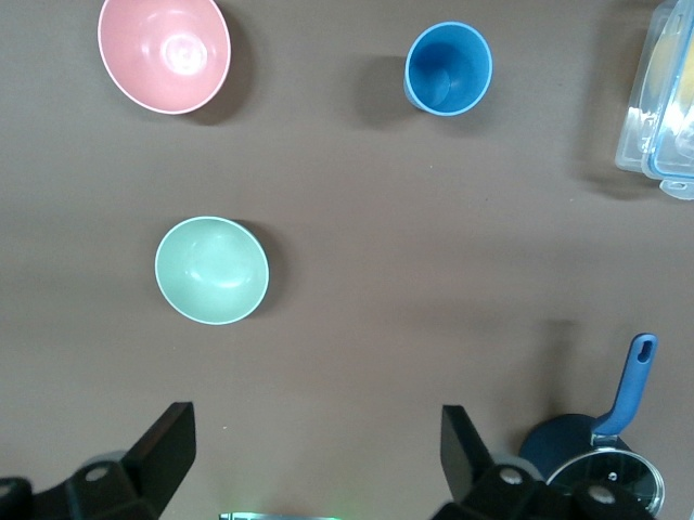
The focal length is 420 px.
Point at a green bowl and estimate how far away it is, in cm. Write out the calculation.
Pixel: (210, 264)
Edge pixels: (155, 270), (268, 270)
Apparent size = 268 - 155 = 113 px
Physical size ~ 13.5 cm
Distance = focal length * physical size / apparent size = 420 * 13.5 / 113 = 50.2 cm
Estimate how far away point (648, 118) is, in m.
0.475
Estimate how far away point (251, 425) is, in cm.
62.2
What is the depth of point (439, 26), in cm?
39.5
